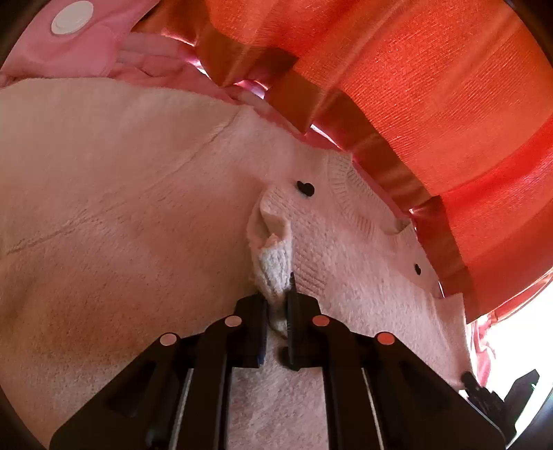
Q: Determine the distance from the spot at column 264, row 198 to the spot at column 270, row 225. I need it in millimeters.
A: 28 mm
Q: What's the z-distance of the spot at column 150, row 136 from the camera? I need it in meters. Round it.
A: 0.11 m
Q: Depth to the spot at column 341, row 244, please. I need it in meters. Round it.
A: 0.17 m
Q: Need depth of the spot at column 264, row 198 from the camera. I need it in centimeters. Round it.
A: 14 cm
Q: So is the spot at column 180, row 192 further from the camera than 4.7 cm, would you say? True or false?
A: True
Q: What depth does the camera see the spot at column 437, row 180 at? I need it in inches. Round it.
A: 10 in
